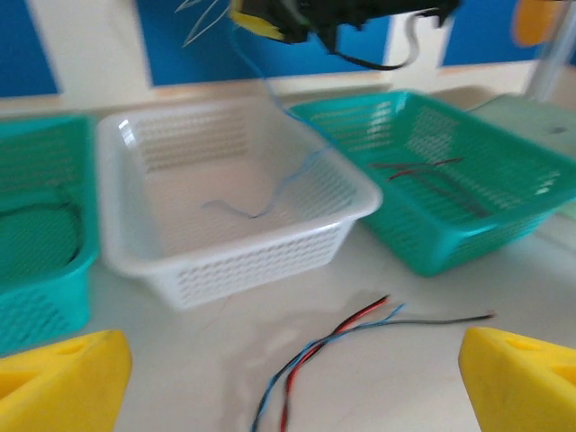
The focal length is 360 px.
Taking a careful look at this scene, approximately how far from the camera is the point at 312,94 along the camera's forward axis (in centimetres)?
64.4

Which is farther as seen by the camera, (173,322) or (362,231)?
(362,231)

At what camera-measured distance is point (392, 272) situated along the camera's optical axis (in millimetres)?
420

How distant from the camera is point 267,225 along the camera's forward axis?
1.556 feet

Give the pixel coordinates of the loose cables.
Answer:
(340, 330)

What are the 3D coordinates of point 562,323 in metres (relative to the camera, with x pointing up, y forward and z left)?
(-0.113, 0.367, -0.287)

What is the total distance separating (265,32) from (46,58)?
343 millimetres

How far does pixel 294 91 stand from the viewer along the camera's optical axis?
2.066 feet

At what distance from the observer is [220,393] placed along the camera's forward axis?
301 millimetres

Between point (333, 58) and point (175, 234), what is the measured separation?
1.338ft

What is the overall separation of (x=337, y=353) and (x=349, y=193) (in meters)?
0.166

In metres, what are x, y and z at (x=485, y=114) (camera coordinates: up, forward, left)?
(0.172, 0.598, -0.335)

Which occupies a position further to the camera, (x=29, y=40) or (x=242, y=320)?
(x=29, y=40)

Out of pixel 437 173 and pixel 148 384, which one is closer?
pixel 148 384

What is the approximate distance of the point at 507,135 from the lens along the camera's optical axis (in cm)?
49.5

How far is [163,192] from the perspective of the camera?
53.2 cm

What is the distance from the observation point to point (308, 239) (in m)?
0.346

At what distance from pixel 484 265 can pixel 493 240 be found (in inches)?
1.77
